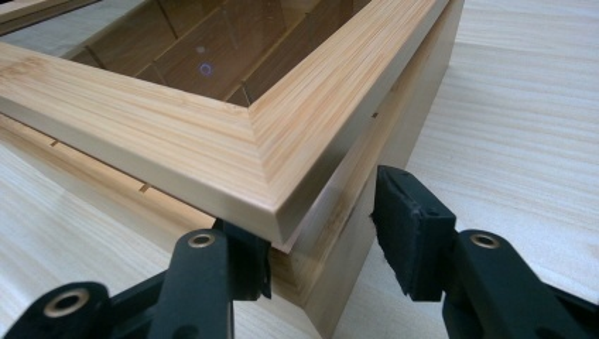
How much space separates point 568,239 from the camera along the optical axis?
0.513 ft

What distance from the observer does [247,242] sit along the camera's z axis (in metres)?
0.07

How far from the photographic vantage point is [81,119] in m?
0.09

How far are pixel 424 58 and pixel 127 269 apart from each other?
0.20 metres

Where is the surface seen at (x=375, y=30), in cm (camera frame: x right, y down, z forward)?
(2.6, -4.7, 10.4)

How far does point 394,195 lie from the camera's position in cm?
8.1

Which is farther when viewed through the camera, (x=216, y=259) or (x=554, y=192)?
(x=554, y=192)

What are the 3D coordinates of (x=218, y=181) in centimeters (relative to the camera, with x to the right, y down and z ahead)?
(-1.7, 0.3, 6.4)

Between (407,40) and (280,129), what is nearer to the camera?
(280,129)

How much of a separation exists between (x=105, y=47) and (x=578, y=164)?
32.1 cm

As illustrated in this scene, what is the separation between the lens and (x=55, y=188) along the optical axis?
239mm

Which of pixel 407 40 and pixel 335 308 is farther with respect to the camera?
pixel 335 308

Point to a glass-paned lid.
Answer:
[212,141]

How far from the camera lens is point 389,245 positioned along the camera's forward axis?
8.6 centimetres

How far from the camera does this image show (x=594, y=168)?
177mm

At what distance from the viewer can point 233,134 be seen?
73mm

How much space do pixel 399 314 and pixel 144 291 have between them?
125 millimetres
